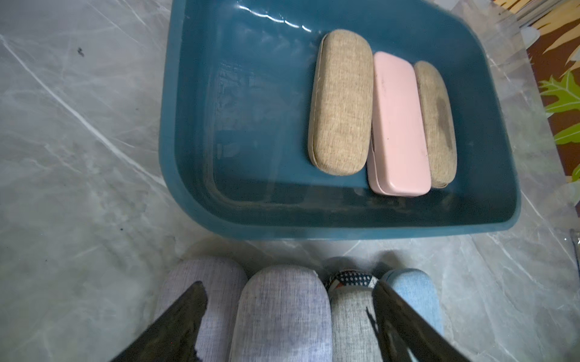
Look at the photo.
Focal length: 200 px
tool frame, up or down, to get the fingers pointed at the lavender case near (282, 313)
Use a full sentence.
In gripper coordinates, the vertical direction toward the lavender case near (282, 313) is down.
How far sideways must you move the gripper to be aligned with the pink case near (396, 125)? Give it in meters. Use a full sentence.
The TCP must translate sideways to align with the pink case near (396, 125), by 0.123 m to the right.
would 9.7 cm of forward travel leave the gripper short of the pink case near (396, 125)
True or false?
True.
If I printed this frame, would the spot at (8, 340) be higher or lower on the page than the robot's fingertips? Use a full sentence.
In the frame, the spot at (8, 340) appears lower than the robot's fingertips.
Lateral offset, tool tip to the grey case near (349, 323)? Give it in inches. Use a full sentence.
The lateral move that lines the hand up with the grey case near (349, 323) is 1.6 in to the right.
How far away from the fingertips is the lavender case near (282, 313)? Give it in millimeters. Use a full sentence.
The straight-line distance between the gripper tips and the lavender case near (282, 313) is 33 mm.
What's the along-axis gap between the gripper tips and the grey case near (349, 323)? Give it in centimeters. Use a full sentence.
Only counting the approach direction, the grey case near (349, 323) is forward of the fingertip plane by 1.9 cm.
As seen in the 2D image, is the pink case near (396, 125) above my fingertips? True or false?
True.
